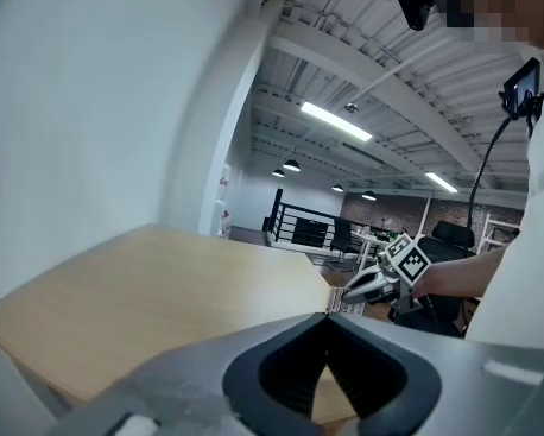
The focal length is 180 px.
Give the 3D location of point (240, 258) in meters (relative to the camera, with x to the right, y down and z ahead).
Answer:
(-0.158, 0.197, 0.891)

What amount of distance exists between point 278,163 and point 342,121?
8.989 ft

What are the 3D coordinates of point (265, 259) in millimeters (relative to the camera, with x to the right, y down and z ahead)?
(-38, 217, 942)

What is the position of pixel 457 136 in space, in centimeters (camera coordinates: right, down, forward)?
(273.4, -132.9, 167.1)

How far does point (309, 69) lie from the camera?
2087 mm

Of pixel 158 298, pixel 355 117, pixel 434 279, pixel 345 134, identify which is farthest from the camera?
pixel 345 134

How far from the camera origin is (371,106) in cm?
229.7

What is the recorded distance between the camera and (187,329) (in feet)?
1.246

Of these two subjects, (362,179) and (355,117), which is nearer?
(355,117)

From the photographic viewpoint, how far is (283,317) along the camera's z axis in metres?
0.493

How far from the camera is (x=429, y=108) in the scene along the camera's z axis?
1.579 metres

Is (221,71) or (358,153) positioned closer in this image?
(221,71)

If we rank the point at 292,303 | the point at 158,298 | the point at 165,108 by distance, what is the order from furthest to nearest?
the point at 165,108, the point at 292,303, the point at 158,298

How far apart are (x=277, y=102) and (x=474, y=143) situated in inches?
143.12

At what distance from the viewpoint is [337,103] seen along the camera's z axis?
2.589 m

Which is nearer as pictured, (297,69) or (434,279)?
(434,279)

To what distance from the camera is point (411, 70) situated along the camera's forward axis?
4.316ft

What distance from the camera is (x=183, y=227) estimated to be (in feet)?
4.587

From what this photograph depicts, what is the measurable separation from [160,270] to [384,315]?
7.548ft

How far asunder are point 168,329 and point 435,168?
15.918 ft

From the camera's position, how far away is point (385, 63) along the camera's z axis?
142.0 centimetres

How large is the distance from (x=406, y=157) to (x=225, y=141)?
3.925 meters

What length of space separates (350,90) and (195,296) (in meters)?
2.979
